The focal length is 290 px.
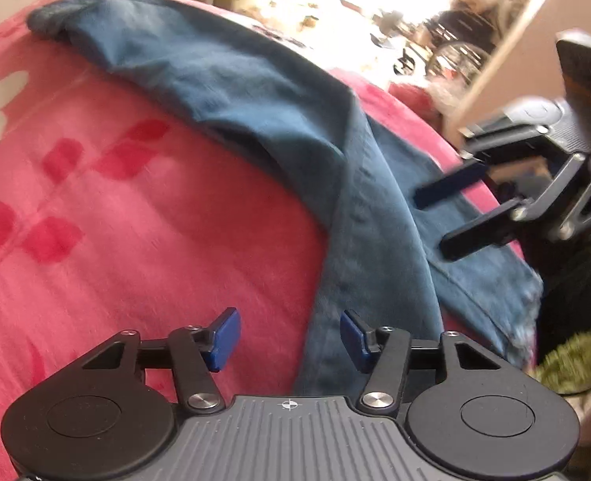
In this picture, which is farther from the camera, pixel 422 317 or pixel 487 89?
pixel 487 89

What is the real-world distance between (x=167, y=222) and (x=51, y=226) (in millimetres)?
93

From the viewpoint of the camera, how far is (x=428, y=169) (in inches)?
10.10

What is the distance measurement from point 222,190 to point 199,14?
30.2cm

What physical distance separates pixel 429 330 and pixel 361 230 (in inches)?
3.14

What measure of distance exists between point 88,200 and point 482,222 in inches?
10.32

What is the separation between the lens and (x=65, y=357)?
12.4 centimetres

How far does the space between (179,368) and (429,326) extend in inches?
5.81

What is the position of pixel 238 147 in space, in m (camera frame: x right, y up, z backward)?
(-0.045, 0.073, -0.221)

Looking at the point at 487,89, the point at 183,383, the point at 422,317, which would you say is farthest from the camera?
the point at 487,89

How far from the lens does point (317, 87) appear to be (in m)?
0.273

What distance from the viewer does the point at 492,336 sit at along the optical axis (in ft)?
0.659

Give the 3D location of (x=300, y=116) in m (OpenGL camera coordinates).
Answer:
(0.004, 0.111, -0.248)

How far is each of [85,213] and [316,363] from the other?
185 mm

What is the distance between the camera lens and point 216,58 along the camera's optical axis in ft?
0.838

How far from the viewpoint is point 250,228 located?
0.200 m

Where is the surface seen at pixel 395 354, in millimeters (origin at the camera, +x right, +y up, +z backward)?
(31, -35, -83)

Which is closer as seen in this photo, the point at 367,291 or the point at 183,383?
the point at 183,383

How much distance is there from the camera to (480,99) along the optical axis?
3.011 feet

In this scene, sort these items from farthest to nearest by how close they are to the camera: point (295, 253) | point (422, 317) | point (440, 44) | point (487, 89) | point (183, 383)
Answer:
point (440, 44) > point (487, 89) > point (295, 253) > point (422, 317) > point (183, 383)

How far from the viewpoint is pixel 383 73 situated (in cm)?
153.0

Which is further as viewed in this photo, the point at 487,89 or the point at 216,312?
the point at 487,89

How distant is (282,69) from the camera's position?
0.277 meters
